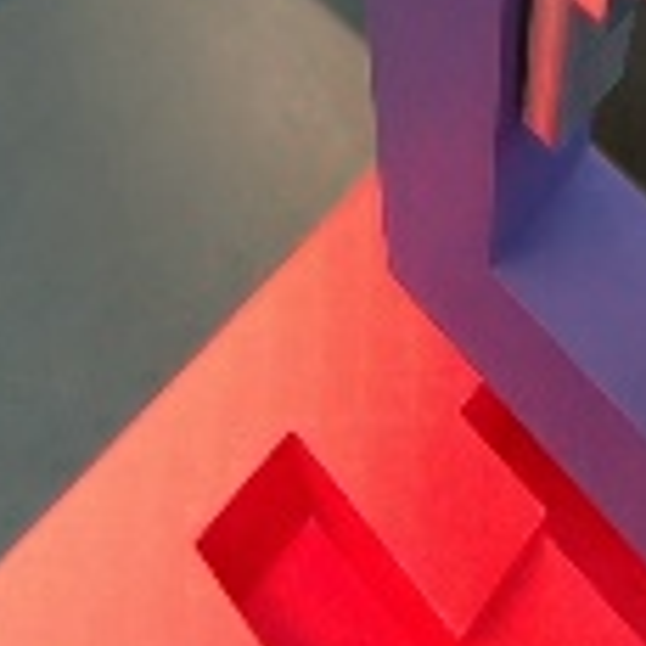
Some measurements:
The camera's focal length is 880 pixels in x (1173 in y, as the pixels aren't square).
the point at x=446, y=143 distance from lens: 15 cm
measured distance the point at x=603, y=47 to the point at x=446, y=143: 3 cm
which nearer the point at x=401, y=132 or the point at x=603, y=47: the point at x=603, y=47
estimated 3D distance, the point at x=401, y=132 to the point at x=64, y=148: 23 cm
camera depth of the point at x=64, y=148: 36 cm
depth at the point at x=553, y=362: 16 cm
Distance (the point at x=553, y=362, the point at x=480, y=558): 7 cm
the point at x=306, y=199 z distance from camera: 34 cm
